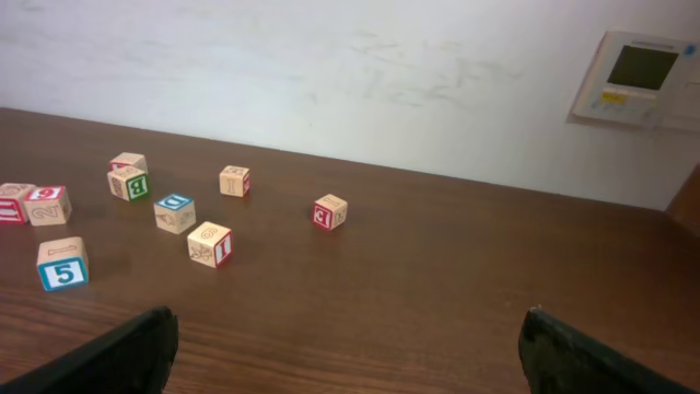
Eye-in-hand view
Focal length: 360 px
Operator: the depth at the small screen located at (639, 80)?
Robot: Around 526 millimetres
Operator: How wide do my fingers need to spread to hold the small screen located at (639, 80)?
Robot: Around 77 millimetres
